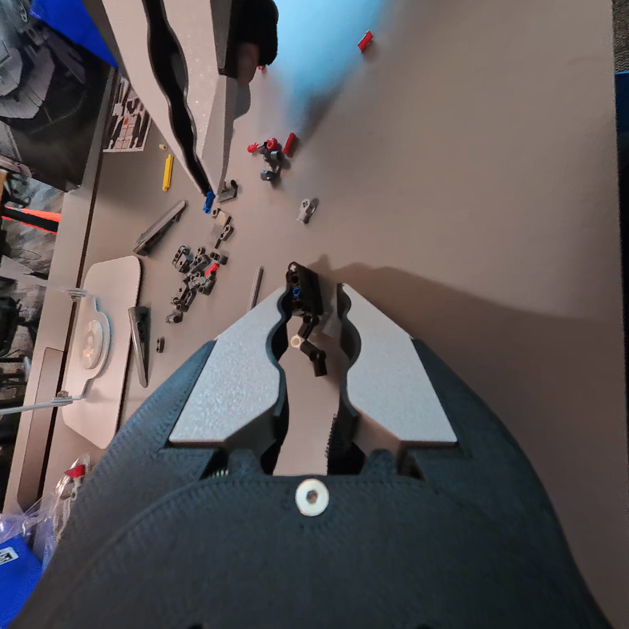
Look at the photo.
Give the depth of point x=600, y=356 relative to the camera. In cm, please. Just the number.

10.3

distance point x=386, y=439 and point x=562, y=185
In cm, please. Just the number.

13.8

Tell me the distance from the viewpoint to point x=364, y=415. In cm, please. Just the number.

6.8

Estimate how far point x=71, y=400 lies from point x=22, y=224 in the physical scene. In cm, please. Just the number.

551.3

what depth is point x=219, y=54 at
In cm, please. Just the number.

13.0

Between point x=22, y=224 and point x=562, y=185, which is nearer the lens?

point x=562, y=185

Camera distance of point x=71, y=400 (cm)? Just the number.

33.1

